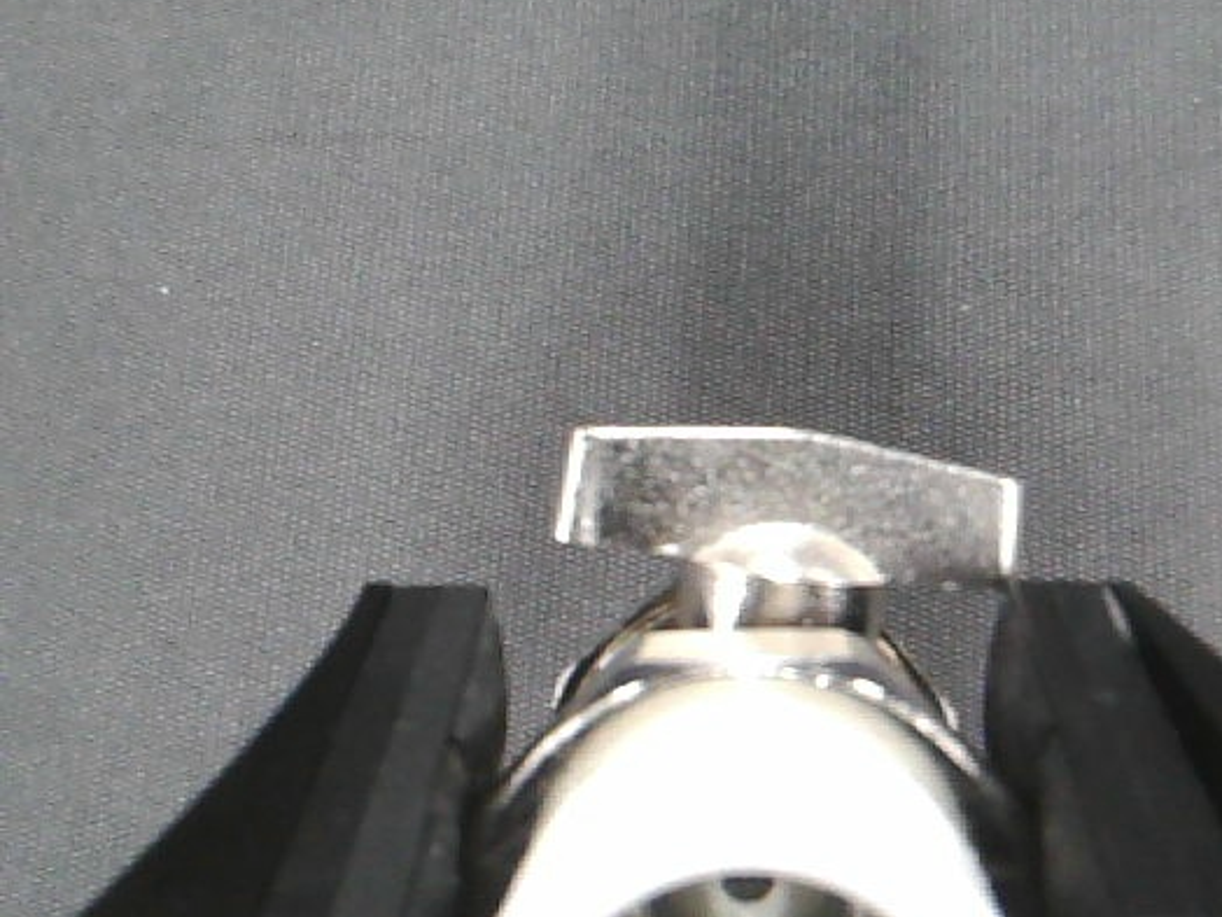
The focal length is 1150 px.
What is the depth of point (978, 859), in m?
0.086
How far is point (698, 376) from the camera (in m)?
0.274
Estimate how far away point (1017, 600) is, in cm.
10.6
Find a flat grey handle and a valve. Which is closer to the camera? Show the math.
Flat grey handle: at (791, 507), depth ≈ 10.8 cm
Valve: at (747, 771), depth ≈ 8.5 cm
Depths: 8.5 < 10.8
Closer: valve
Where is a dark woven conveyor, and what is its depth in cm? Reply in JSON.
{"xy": [747, 115], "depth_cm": 28.8}
